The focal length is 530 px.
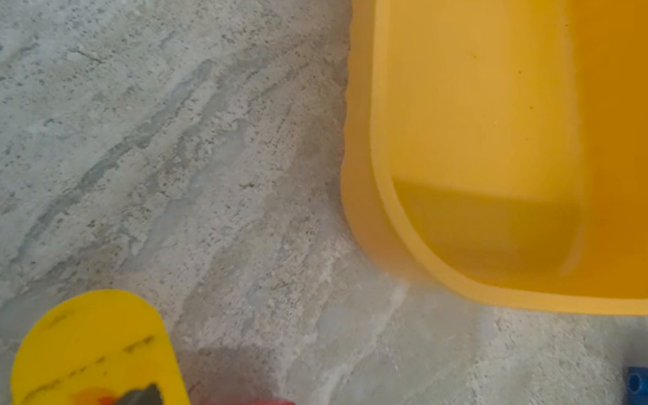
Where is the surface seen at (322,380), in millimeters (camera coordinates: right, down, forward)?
(2, 62, 222)

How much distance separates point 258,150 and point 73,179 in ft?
0.213

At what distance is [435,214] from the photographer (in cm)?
24.6

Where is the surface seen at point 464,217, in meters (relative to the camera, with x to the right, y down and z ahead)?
(0.068, 0.006, 0.251)

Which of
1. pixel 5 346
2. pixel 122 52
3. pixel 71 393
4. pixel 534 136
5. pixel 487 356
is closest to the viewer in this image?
pixel 71 393

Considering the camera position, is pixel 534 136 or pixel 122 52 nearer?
pixel 122 52

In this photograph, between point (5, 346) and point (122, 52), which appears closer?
point (5, 346)

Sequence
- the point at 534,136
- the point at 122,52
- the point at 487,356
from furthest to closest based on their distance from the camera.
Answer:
the point at 534,136 → the point at 487,356 → the point at 122,52

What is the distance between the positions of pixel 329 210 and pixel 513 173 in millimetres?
99

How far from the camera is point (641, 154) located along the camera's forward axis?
244mm

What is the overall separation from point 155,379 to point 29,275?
2.31 inches

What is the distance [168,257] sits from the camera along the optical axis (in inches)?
8.40

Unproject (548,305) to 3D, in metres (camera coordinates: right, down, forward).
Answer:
(0.078, 0.033, 0.180)

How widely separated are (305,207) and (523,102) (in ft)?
0.435

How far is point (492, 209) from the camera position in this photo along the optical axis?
256mm

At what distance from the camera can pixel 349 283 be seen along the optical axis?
23.2cm

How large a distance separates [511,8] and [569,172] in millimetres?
94

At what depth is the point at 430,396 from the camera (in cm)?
23.4

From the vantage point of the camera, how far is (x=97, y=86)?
8.48 inches

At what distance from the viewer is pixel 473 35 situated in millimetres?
271

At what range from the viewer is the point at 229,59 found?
0.762 ft

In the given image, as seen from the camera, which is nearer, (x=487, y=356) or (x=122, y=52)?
(x=122, y=52)

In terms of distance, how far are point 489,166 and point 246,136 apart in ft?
0.387
